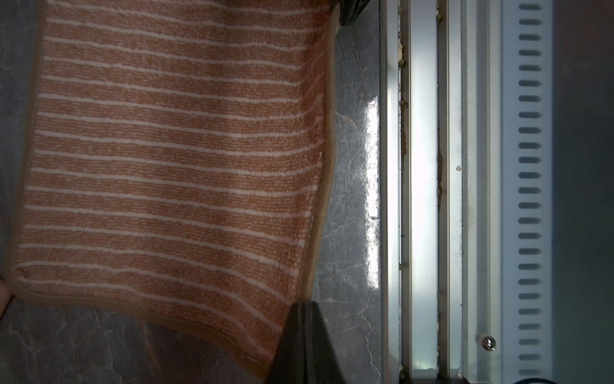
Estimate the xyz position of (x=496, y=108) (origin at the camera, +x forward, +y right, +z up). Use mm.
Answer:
(165, 147, 59)

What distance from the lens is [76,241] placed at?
0.499 ft

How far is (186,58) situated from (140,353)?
0.209 meters

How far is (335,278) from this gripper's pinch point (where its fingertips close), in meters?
0.075

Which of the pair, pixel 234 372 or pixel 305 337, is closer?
pixel 305 337

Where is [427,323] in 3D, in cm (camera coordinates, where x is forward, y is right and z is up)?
(16.6, 9.5, -9.6)

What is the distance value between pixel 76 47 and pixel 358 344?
0.289 meters

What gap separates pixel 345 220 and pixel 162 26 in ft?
0.612

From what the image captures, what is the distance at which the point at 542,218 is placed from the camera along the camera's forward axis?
165 mm

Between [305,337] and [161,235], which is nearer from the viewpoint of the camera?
[305,337]

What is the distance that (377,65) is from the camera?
16.5 cm

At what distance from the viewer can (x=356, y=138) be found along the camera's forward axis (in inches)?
6.50

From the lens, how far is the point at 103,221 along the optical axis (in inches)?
6.00

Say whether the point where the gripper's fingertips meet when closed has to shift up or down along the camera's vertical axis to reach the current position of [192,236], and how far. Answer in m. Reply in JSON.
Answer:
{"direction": "up", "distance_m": 0.020}

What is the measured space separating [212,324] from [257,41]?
19.3cm

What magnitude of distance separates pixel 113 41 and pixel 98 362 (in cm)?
22.3

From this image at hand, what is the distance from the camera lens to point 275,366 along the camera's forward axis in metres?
0.062

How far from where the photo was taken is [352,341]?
0.165 m

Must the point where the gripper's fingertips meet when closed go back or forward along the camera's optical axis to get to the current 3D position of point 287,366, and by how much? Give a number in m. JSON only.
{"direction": "back", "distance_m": 0.034}

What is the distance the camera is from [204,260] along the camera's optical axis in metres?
0.154

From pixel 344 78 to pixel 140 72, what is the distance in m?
0.148

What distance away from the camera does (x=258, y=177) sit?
0.153 metres

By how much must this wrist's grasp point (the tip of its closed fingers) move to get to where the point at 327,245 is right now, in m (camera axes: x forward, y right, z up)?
(0.069, 0.017, 0.011)

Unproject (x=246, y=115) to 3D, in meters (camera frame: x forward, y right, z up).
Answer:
(0.154, -0.042, 0.050)
